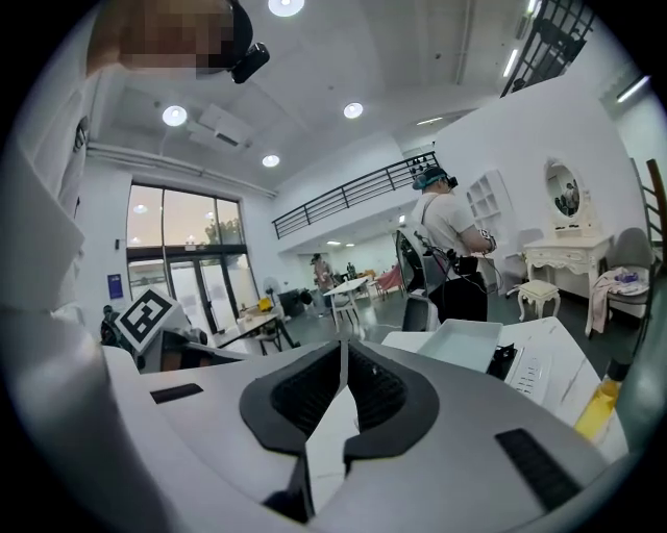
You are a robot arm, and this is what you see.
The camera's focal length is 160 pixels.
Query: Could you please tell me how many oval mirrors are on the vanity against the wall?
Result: One oval mirror
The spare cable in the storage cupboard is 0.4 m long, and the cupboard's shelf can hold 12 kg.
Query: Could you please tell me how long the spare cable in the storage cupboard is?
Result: 0.4 m
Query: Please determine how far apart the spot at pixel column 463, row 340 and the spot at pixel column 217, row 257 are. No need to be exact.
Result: 4.9 m.
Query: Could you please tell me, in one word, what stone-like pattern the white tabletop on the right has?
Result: Marbled
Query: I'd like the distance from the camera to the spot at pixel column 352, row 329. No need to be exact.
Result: 2.6 m.
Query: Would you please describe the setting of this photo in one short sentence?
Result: It is a large indoor room with white walls and a high ceiling.
